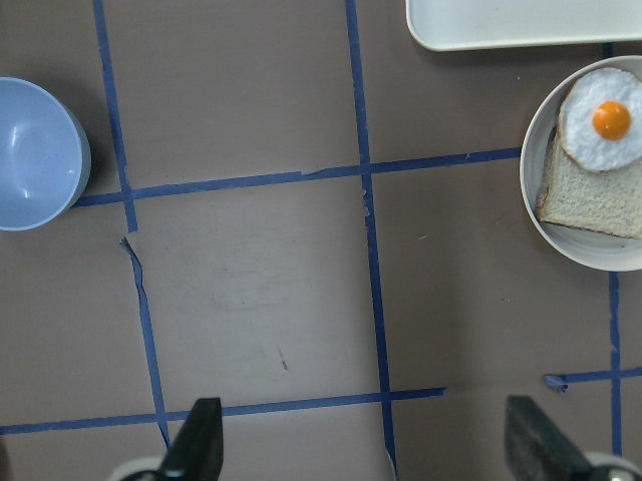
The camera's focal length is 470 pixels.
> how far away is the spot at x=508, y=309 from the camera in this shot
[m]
0.476
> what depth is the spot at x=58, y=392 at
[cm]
49.4
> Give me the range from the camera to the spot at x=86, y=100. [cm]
45.5
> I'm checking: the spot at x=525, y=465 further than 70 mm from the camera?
Yes.
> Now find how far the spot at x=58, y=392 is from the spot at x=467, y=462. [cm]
44.4
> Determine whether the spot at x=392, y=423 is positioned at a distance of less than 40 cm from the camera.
No.
